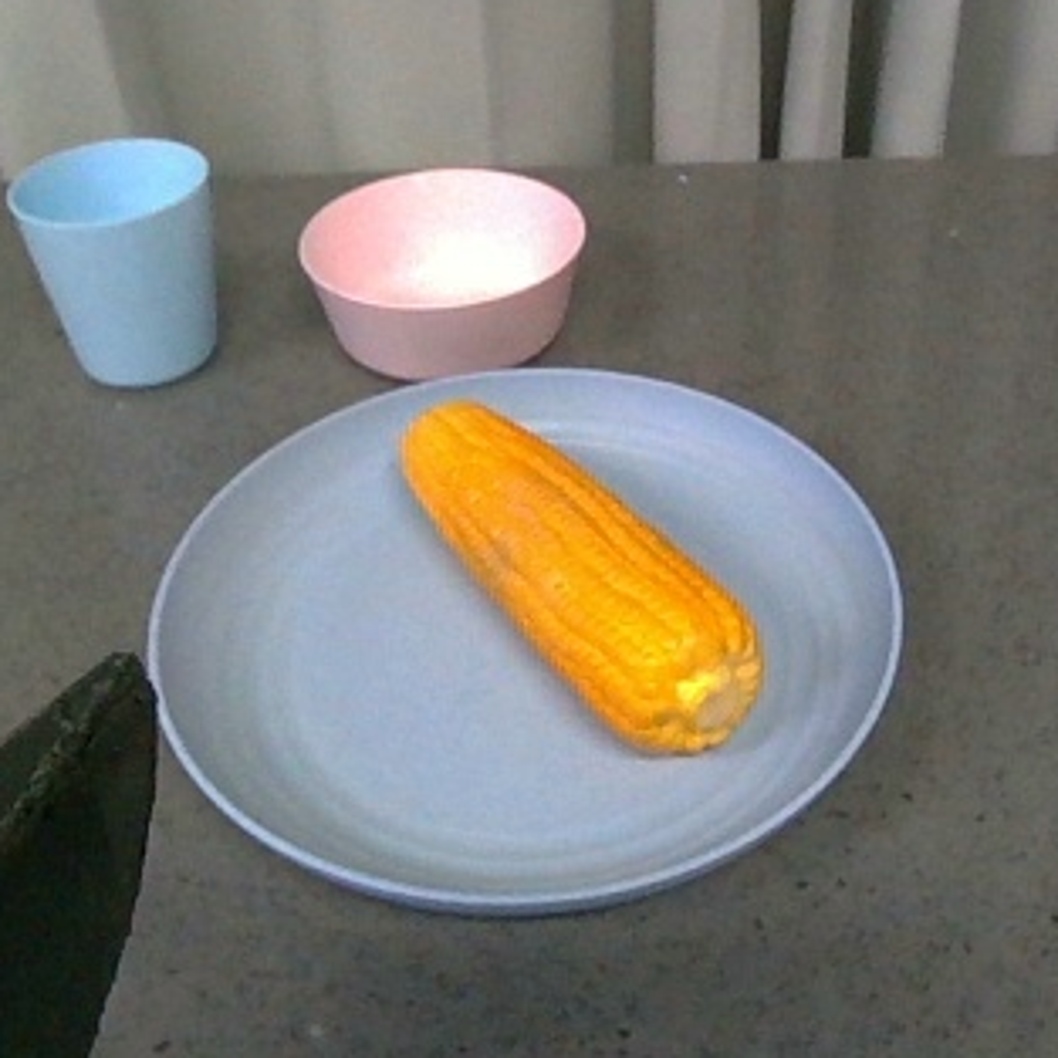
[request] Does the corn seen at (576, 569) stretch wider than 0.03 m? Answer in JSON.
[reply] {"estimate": true}
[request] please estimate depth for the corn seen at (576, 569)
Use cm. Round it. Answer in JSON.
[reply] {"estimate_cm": 39}
